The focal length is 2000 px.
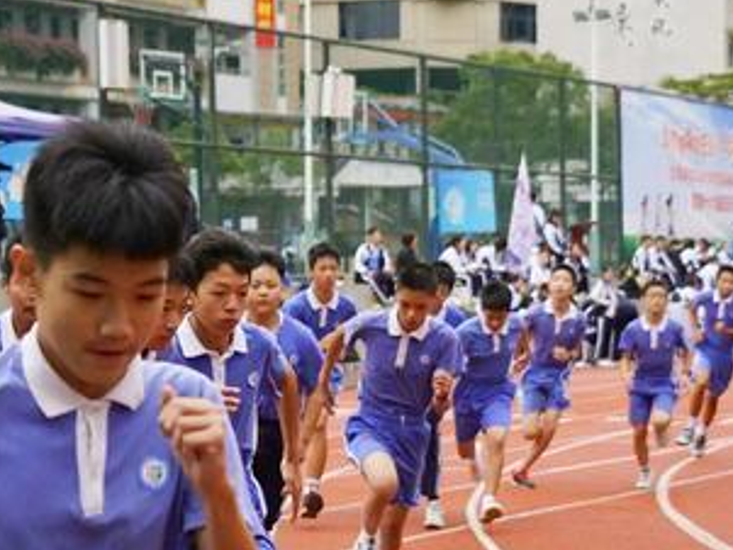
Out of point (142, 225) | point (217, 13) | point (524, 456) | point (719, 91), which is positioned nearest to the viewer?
point (142, 225)

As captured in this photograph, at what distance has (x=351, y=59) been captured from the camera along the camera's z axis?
2927 centimetres

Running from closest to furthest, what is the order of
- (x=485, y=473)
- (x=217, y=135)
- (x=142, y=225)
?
(x=142, y=225) < (x=485, y=473) < (x=217, y=135)

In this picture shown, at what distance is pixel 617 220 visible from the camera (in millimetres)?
33670

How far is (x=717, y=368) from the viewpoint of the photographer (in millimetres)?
18770

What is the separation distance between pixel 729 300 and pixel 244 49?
8.53 m

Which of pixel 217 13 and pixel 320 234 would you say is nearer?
pixel 320 234

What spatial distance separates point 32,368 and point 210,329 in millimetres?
4429

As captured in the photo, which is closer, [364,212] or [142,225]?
[142,225]

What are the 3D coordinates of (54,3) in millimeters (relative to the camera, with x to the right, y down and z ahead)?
(-3503, -3051, 22490)

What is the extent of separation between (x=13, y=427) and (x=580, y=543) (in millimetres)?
9758

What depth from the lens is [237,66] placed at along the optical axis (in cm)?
2456

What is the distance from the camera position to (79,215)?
10.4 ft

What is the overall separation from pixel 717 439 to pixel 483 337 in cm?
791

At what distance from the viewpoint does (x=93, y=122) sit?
10.9 ft

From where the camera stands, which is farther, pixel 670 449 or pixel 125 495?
pixel 670 449

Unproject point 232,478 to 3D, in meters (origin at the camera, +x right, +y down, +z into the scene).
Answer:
(-0.22, 0.33, 3.27)

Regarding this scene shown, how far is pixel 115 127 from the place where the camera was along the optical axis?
329 cm

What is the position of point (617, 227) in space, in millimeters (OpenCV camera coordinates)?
(4178, -788, 33698)

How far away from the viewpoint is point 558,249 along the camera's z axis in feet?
101

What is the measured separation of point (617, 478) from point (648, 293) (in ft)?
5.26

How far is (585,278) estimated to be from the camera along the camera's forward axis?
3093cm

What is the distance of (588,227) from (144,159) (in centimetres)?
2954
